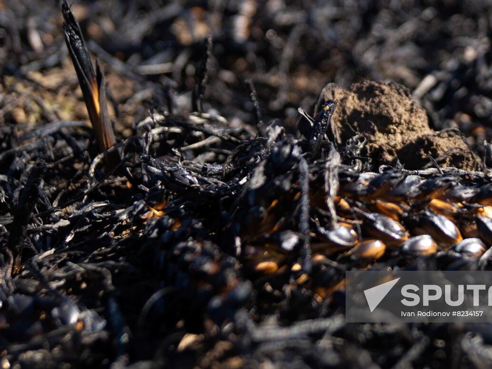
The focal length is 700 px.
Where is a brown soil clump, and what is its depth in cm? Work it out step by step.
Position in the image: (394, 127)
Edges: (322, 92), (480, 167)
Size in the image = sqrt((480 - 322)**2 + (167 - 92)**2) = 175 px
Real size ~ 4.7 cm
Distance from the camera = focal length * real size / size in the image = 700 * 4.7 / 175 = 18.8 cm
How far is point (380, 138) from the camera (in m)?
0.19
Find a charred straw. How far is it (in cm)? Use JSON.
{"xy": [90, 86], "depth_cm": 18.5}
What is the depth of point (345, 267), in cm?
15.1
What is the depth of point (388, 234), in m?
0.16
